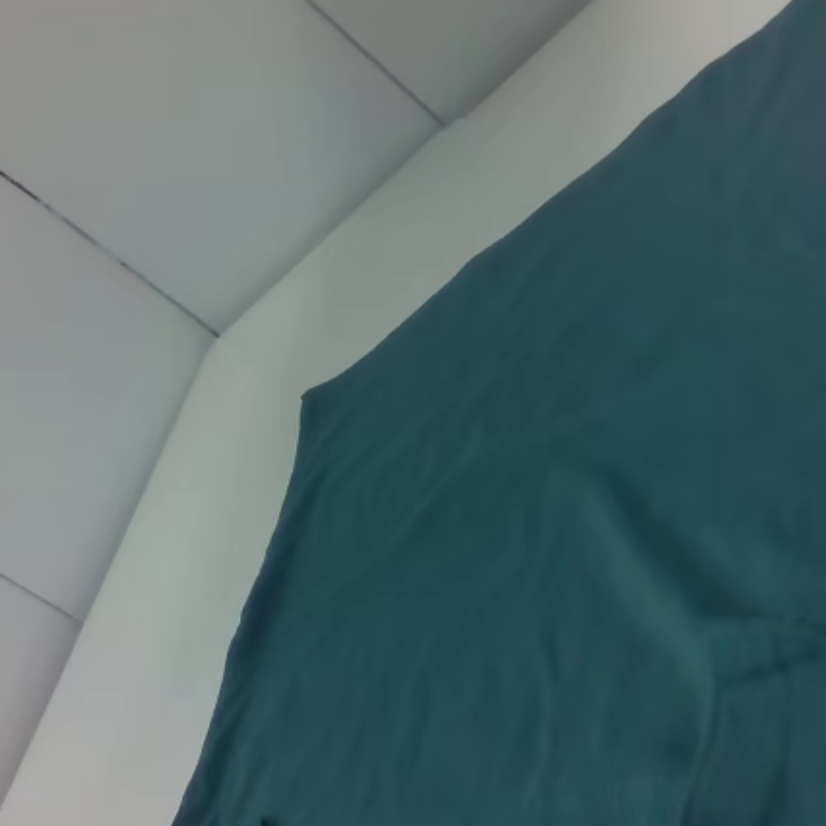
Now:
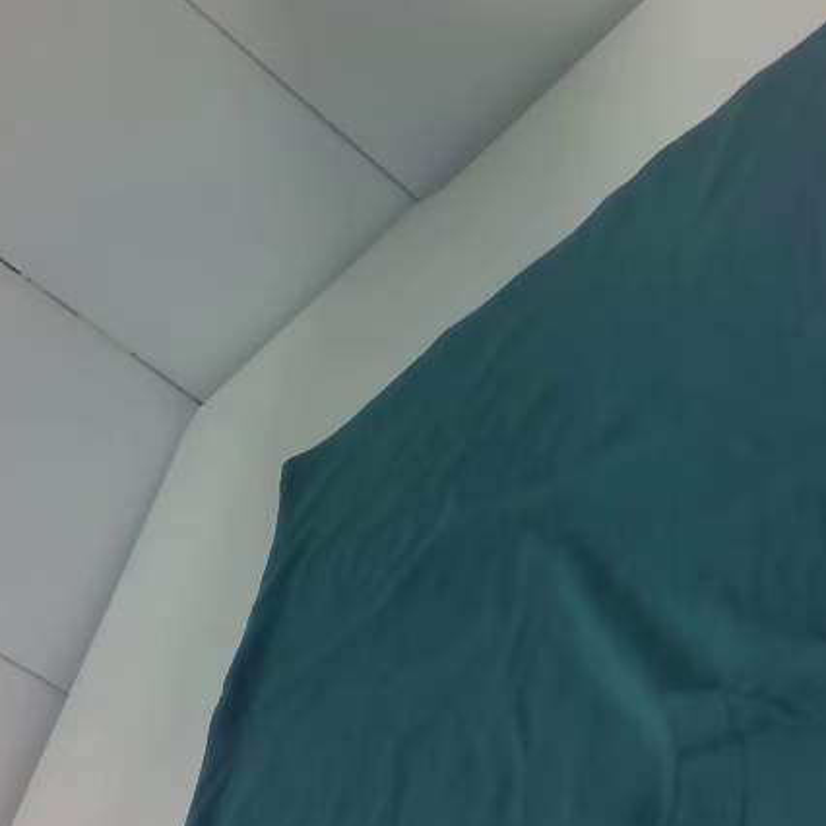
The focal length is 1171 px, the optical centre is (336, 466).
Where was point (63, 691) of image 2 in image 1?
[77, 620]
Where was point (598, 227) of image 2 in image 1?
[636, 149]
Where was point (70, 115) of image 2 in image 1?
[88, 32]
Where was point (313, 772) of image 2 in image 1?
[333, 701]
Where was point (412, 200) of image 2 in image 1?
[438, 125]
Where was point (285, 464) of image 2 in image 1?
[305, 395]
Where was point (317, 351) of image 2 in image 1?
[337, 282]
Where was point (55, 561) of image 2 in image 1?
[70, 491]
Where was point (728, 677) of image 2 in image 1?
[771, 605]
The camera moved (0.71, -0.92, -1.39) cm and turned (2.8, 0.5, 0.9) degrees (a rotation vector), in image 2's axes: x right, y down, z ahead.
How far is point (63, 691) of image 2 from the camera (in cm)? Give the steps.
Match in image 1: (77, 620)
Lens distortion: small
With the camera's turn undone = (77, 620) rotated by (-2.8, -0.5, -0.9) degrees = (67, 683)
Parallax in y = 683 − 691 = -8 px, too small to triangulate
Depth ≈ 111.3 cm
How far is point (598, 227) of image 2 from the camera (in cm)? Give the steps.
Match in image 1: (636, 149)
Lens distortion: small
With the camera's turn undone = (636, 149) rotated by (-2.8, -0.5, -0.9) degrees = (617, 206)
Parallax in y = 206 − 227 = -21 px
Pixels from centre = 206 − 466 = -260 px
Depth = (focal length × move down − pixels from centre × move ahead) ÷ parallax = (1171 × (-0.92) − (-260) × (-1.39)) ÷ (-21) = (-1077.32 − 361.4) ÷ (-21) = -1438.72 ÷ (-21) = 68.5 cm
